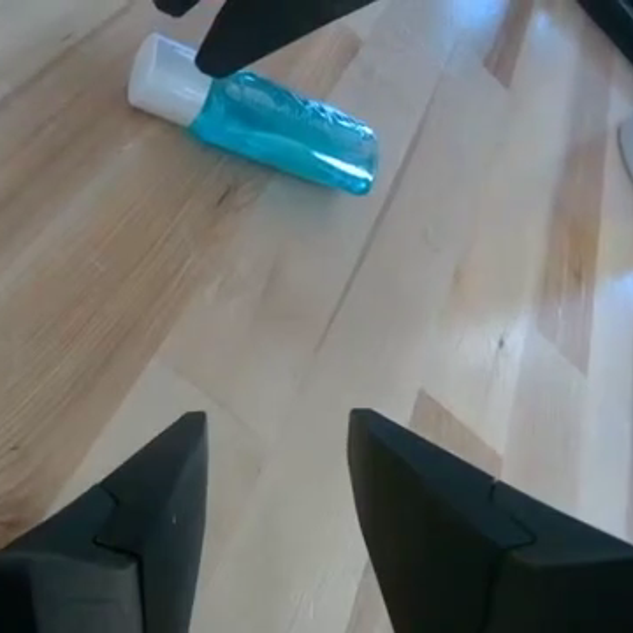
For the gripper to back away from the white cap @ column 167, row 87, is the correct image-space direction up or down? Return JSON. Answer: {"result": "down"}
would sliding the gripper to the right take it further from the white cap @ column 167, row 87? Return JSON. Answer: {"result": true}
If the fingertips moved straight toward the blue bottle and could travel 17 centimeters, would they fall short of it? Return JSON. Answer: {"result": false}
